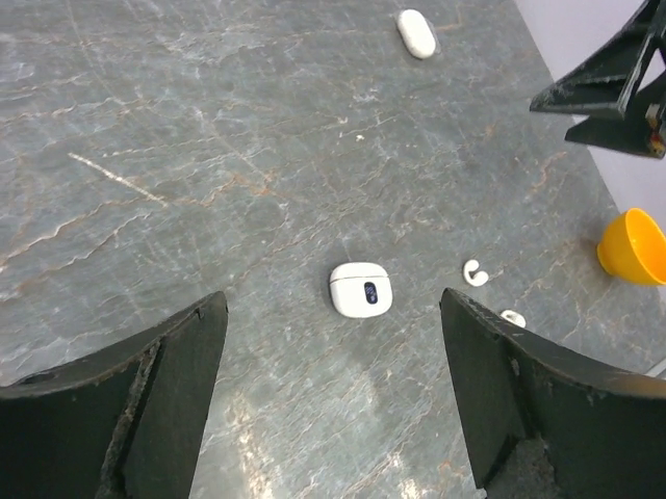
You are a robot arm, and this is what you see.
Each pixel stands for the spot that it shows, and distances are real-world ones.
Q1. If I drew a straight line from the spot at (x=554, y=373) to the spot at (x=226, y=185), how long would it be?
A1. approximately 28.8 centimetres

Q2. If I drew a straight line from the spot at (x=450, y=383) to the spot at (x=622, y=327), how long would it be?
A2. approximately 34.0 centimetres

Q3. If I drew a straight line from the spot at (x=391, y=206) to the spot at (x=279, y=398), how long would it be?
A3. approximately 21.4 centimetres

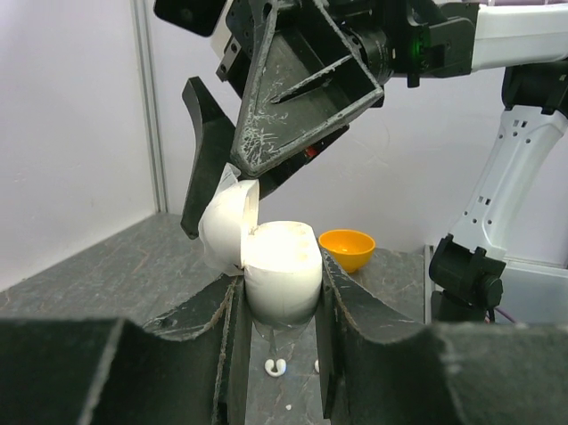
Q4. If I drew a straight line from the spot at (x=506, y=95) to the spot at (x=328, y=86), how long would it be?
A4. approximately 37.7 centimetres

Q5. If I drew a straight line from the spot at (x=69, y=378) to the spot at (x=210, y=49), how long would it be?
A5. approximately 90.8 centimetres

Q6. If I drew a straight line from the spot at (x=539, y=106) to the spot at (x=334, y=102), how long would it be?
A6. approximately 37.5 centimetres

